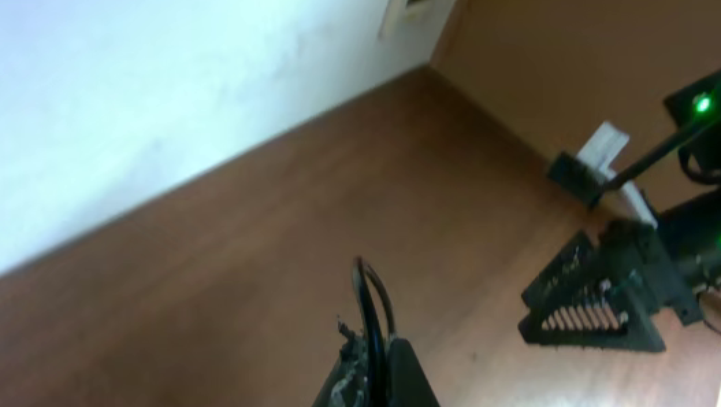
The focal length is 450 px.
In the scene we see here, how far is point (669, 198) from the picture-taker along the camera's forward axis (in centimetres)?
77.8

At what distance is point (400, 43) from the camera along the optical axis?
2.872ft

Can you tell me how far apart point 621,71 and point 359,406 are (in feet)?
2.876

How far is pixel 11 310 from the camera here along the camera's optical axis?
1.677 ft

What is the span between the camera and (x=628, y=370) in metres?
0.667

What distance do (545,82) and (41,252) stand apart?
34.26 inches

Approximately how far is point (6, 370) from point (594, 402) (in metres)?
0.728

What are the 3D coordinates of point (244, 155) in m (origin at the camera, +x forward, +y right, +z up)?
(0.729, -0.186, 0.077)

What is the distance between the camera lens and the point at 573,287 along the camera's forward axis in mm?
266

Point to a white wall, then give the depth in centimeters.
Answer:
(111, 95), 47.8 centimeters

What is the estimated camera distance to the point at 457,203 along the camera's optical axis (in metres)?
0.787

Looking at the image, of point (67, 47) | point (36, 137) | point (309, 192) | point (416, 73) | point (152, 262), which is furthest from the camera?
point (416, 73)

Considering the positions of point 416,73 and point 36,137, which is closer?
point 36,137

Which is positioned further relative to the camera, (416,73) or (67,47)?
(416,73)

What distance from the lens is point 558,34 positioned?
807 mm

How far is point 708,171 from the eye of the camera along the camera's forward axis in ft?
0.908

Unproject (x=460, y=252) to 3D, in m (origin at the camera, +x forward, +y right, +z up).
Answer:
(0.721, 0.165, -0.081)

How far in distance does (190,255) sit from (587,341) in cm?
49.8

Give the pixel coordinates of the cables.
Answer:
(368,299)
